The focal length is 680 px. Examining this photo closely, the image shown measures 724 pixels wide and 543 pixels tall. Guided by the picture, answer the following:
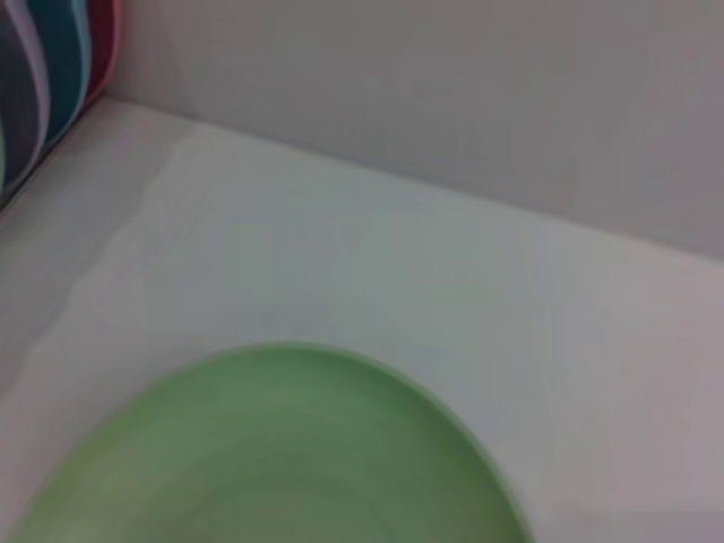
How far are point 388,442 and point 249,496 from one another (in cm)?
5.8

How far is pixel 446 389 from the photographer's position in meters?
0.307

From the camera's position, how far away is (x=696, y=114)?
31.8 centimetres

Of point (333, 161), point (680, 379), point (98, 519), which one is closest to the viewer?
point (98, 519)

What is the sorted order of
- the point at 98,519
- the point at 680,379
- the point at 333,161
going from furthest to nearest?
the point at 333,161, the point at 680,379, the point at 98,519

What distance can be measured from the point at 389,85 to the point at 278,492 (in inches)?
8.30

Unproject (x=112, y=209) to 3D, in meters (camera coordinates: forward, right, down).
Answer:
(0.375, -0.140, -0.034)

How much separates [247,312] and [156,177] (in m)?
0.114

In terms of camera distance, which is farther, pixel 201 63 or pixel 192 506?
pixel 201 63

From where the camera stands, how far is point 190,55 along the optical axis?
0.389m

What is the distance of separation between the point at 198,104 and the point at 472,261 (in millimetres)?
192

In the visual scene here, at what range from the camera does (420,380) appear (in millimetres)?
310

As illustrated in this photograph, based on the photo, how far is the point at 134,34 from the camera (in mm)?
388

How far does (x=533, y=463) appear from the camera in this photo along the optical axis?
0.940 ft

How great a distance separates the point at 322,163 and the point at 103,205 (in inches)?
4.88

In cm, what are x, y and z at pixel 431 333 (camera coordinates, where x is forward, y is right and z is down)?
(32.7, 3.0, 2.9)

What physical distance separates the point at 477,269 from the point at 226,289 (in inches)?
5.05

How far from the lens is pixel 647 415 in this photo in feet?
0.992

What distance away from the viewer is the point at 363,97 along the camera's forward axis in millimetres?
371

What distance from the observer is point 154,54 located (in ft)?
1.303

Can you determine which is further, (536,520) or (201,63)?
(201,63)

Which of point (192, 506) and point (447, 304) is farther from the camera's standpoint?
point (447, 304)

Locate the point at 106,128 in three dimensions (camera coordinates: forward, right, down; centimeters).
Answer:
(41.8, -15.9, -8.8)
